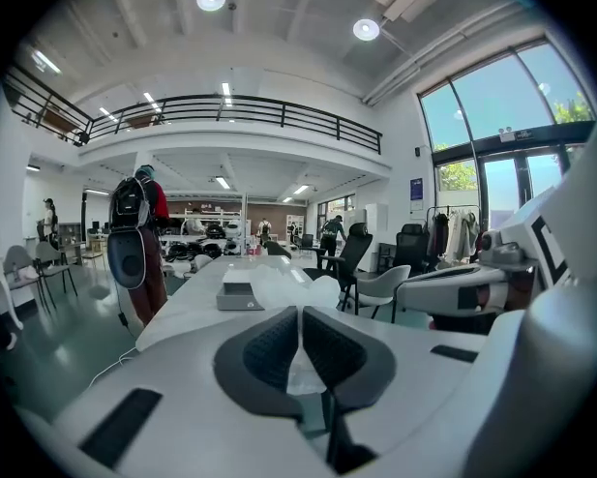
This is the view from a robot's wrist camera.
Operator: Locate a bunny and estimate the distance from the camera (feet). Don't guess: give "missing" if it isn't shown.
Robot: missing
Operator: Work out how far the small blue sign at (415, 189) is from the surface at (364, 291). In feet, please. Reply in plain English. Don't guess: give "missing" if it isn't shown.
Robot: Around 9.2 feet, point to point.
